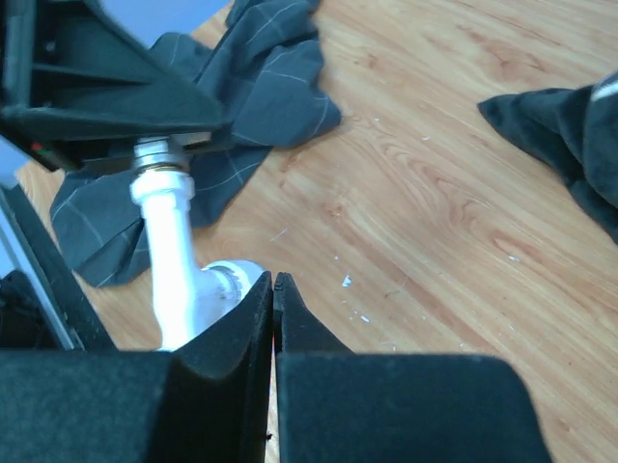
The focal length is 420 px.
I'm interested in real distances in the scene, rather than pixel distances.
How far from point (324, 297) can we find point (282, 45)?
340 mm

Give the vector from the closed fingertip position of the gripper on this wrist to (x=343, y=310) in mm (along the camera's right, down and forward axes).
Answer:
(45, 58, 260)

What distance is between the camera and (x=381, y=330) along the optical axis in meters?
0.39

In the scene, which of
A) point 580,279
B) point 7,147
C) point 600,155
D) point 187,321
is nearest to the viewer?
point 187,321

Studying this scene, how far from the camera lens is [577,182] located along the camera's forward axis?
398 mm

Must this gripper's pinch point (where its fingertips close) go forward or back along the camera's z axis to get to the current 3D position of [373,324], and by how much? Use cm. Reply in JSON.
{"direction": "forward", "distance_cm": 24.8}

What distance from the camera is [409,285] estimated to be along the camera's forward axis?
1.335 feet

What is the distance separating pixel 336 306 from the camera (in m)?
0.41

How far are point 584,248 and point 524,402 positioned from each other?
1.402 ft

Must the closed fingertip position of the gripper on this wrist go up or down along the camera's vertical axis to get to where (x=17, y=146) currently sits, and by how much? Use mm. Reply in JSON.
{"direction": "up", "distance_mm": 57}

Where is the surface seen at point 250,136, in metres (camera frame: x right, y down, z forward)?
(-0.069, -0.111, 0.484)

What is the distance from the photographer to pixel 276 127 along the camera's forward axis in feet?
1.58

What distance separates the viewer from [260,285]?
0.423ft

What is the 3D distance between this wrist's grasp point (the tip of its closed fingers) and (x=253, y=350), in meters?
0.07

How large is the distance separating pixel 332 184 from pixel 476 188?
0.15m

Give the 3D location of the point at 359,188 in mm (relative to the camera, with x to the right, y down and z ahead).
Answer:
(56, -48, 466)

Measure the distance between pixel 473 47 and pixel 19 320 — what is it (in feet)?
2.02

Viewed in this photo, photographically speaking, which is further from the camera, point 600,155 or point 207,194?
point 207,194

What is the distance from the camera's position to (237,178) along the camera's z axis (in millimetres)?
497

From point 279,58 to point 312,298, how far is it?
300 millimetres

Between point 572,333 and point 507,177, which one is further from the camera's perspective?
point 507,177

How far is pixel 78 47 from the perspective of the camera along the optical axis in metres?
0.18

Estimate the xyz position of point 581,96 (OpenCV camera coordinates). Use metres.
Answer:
(0.252, -0.124, 0.389)

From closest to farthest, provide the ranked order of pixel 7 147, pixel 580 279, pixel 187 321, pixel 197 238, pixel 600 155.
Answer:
pixel 187 321, pixel 600 155, pixel 580 279, pixel 197 238, pixel 7 147

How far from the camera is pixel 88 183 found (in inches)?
18.21

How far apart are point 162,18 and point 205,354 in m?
0.68

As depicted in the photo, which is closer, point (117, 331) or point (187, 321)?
point (187, 321)
